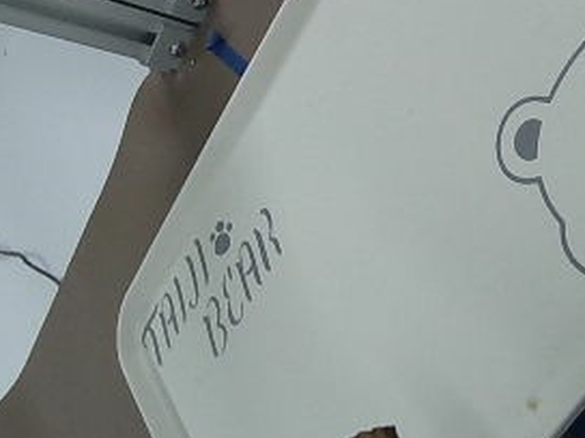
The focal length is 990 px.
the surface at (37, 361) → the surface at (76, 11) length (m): 0.28
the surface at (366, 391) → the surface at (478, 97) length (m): 0.14
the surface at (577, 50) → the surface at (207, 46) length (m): 0.26
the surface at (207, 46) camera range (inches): 23
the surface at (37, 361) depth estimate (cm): 72
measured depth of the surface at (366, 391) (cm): 46
